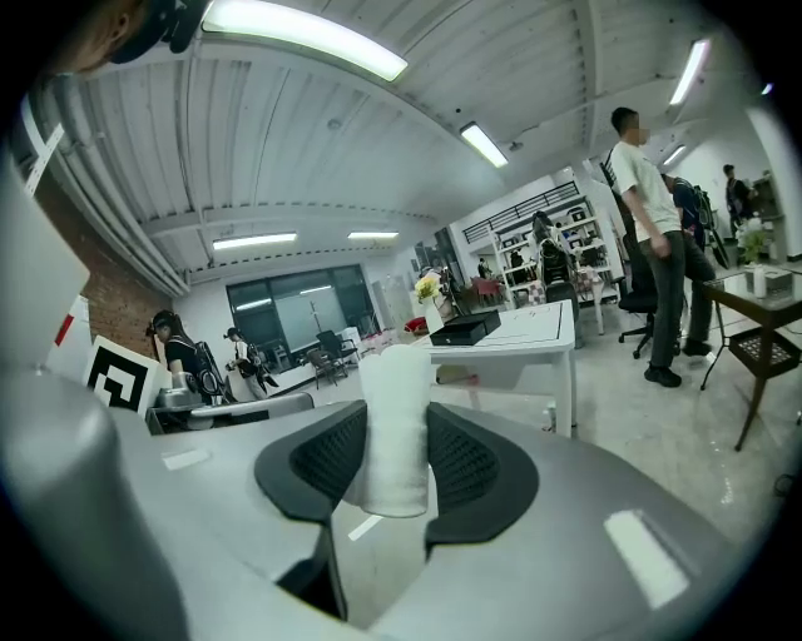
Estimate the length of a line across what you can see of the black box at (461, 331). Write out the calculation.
True size ≈ 32.4 cm
Opposite edges: (431, 336), (499, 325)
Apparent size = √((499 - 431)² + (336 - 325)²) = 69 px
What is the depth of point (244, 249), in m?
2.90
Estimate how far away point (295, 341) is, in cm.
406.8
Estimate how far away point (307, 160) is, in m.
1.69
